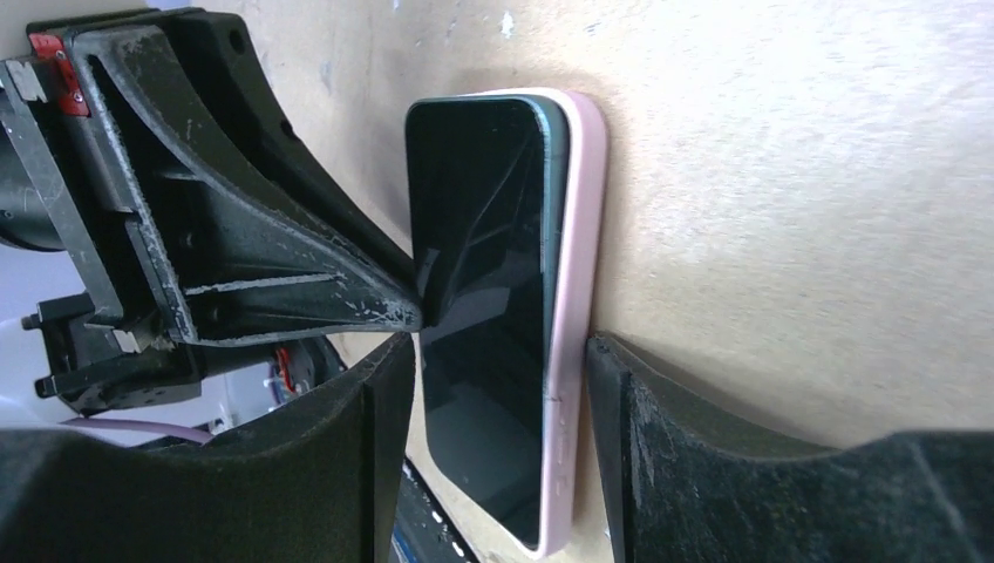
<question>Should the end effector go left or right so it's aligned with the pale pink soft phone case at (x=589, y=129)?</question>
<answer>right</answer>
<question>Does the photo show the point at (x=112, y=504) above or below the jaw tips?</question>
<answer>below</answer>
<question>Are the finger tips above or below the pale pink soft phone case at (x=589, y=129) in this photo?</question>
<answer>below</answer>
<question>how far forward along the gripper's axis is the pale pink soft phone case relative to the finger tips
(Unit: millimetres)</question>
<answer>31 millimetres</answer>
